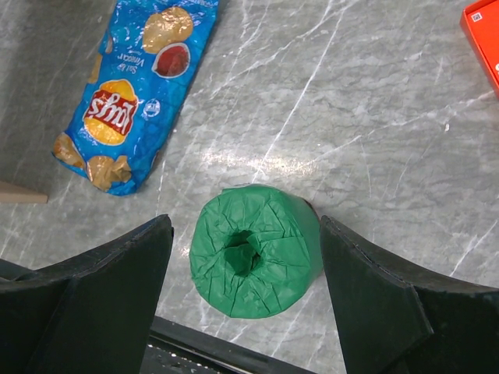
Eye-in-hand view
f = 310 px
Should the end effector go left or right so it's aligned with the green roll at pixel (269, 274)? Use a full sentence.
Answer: To reach the green roll at pixel (269, 274), the hand has to go right.
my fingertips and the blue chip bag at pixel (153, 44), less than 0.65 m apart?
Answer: Yes
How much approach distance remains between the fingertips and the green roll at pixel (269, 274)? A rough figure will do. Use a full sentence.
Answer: To be level with the green roll at pixel (269, 274), the gripper must still advance 2 cm.
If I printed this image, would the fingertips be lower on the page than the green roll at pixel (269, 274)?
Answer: No.
